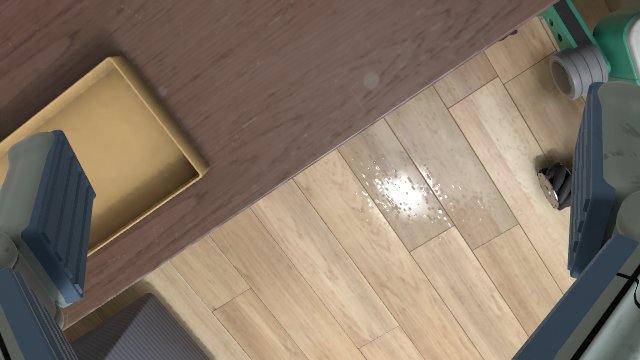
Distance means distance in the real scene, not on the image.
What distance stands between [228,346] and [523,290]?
847mm

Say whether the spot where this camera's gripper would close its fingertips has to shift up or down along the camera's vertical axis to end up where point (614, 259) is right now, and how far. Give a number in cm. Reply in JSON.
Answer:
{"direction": "down", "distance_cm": 2.1}

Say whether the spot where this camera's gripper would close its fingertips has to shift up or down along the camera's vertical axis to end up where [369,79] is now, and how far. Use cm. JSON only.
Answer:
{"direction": "up", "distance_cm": 7.6}

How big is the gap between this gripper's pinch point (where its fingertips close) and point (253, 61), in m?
0.31

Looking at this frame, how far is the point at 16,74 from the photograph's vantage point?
1.401 feet

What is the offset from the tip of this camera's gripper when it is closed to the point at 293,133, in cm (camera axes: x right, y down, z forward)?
(-2.2, -3.2, 30.5)

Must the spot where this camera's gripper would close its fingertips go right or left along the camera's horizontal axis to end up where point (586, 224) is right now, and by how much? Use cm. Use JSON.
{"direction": "right", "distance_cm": 4.9}

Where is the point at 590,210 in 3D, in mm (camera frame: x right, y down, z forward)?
(47, 5, 86)

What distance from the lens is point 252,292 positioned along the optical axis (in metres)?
1.38

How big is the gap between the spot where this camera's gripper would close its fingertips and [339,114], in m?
0.30

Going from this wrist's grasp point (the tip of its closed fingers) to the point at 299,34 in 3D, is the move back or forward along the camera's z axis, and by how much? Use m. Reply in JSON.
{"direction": "forward", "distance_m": 0.281}

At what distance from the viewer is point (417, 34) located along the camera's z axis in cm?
40.4

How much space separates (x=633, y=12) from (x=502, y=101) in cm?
42.3

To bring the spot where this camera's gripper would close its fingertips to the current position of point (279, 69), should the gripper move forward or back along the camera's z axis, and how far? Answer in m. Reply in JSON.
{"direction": "forward", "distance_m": 0.290}

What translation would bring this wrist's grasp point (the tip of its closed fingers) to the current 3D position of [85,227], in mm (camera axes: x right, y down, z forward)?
(-57, 21, -4)

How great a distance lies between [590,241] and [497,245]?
51.31 inches

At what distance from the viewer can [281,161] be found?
0.44 metres

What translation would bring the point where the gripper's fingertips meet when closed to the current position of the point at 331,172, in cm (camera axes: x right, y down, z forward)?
(3.1, -1.0, 114.5)

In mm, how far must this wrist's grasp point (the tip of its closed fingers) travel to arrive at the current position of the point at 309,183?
1156

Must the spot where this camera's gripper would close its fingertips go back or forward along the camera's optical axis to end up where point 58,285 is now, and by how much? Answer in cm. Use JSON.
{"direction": "back", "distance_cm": 2.2}
